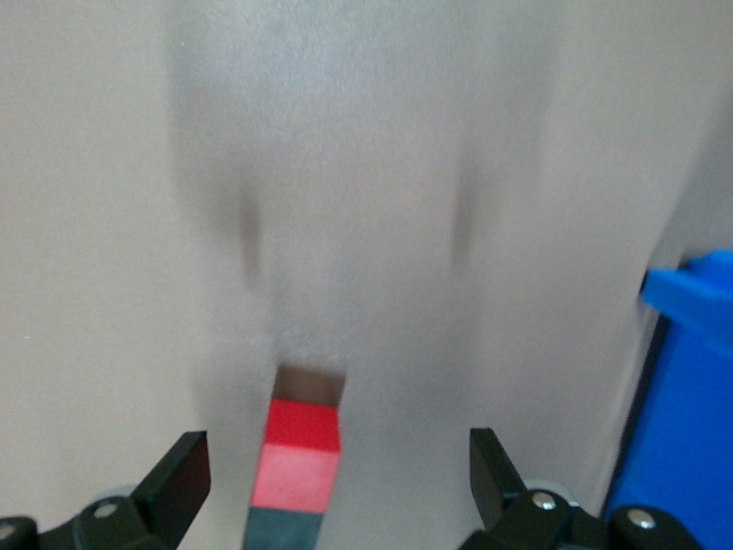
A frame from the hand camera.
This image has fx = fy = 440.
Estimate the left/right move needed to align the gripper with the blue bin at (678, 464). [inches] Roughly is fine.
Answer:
right: 6 in
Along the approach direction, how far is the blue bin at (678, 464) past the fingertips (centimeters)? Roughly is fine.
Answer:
4 cm
